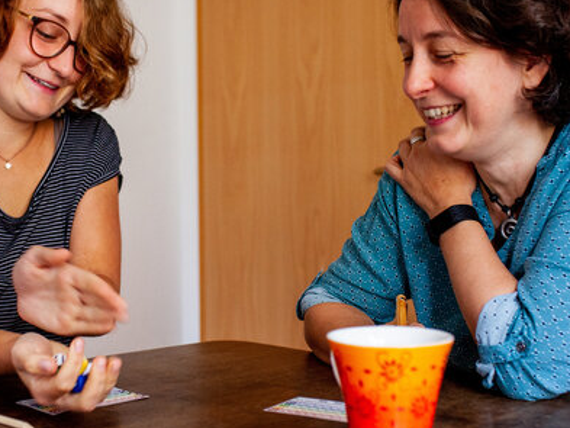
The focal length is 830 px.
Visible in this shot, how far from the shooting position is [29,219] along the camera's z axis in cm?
140

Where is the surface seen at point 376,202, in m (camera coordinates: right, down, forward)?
(0.15, -0.02, 1.41)

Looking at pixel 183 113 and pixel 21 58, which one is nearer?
pixel 21 58

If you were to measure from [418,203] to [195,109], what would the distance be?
2.34 metres

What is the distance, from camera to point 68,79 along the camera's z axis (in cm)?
139

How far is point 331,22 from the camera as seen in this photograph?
2.95 meters

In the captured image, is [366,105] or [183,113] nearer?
[366,105]

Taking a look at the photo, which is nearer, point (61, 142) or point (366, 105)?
point (61, 142)

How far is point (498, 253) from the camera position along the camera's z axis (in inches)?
48.4

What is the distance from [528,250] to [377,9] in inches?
70.8

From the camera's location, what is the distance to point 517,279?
1.13m

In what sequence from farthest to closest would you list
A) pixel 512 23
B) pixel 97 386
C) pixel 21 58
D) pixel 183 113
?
1. pixel 183 113
2. pixel 21 58
3. pixel 512 23
4. pixel 97 386

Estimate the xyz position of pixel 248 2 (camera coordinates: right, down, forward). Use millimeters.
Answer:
(-142, -820, 3224)

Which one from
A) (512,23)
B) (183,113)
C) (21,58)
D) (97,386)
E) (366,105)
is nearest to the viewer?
(97,386)

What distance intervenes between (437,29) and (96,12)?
0.59 meters

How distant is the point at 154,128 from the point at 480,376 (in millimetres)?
2487

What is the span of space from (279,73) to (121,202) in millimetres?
785

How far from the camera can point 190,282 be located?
3.48 m

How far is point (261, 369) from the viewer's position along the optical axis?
1087mm

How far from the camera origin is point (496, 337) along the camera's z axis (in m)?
1.01

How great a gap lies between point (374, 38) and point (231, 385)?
203 centimetres

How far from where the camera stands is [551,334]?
1.00m

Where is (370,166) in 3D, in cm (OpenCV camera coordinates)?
(29, -16, 283)
